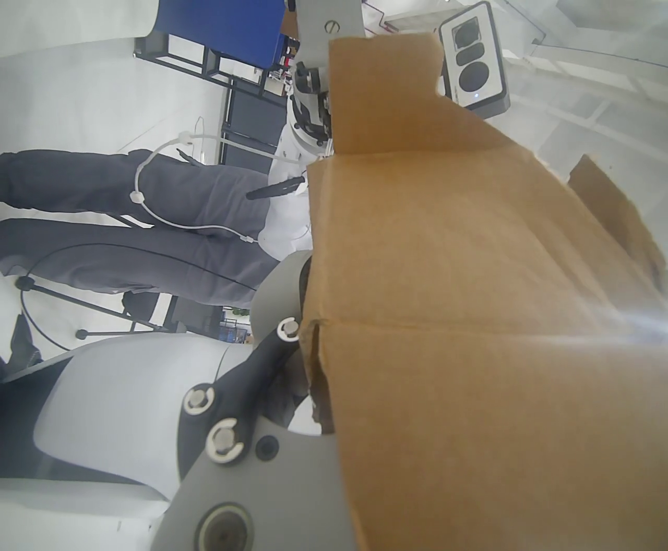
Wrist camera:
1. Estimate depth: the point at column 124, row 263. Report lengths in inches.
approximately 25 inches
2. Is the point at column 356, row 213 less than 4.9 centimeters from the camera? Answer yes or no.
no
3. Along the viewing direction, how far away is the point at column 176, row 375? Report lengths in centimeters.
approximately 30 centimeters
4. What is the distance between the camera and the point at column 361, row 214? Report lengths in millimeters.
approximately 86 millimeters
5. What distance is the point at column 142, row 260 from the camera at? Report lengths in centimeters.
approximately 65 centimeters
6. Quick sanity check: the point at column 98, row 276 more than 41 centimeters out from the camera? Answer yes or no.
yes
